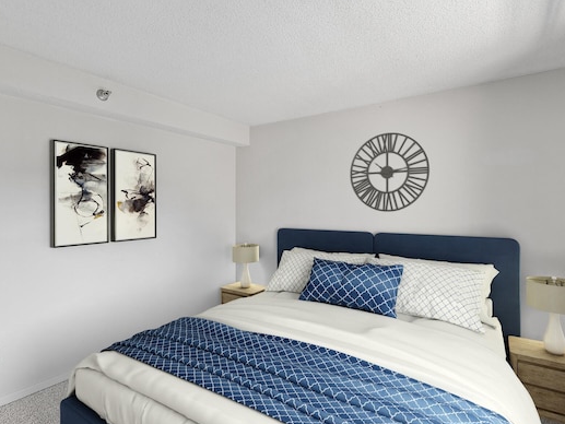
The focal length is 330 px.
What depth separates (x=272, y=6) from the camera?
1635 mm

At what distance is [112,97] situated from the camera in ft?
8.80

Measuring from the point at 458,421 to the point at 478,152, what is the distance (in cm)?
212

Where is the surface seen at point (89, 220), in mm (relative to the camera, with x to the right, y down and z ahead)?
(-1589, 65, 2776)

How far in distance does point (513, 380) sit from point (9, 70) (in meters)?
3.40

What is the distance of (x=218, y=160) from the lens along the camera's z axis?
3963 mm

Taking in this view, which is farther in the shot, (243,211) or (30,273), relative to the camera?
(243,211)

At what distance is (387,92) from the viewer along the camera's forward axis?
9.29ft

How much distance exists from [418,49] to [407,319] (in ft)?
5.90

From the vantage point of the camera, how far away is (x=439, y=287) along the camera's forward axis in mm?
2250

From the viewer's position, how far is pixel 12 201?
2.40 m

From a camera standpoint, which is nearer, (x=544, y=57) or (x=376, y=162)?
(x=544, y=57)

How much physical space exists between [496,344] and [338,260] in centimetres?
129

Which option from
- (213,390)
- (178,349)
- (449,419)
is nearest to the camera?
(449,419)

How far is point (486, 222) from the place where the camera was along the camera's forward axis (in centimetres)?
259

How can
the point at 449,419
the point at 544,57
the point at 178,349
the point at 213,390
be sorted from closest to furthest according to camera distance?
1. the point at 449,419
2. the point at 213,390
3. the point at 178,349
4. the point at 544,57

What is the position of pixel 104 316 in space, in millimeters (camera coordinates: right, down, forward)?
(-1548, 908, 2949)

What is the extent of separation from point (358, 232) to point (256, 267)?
1.43 meters

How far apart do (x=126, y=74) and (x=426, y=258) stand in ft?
9.29

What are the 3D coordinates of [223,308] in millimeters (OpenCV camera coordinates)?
(-429, 708, 2449)

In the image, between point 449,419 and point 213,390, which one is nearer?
point 449,419

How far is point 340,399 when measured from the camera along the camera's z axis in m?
1.33

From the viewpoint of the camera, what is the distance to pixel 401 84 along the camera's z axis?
8.70 feet
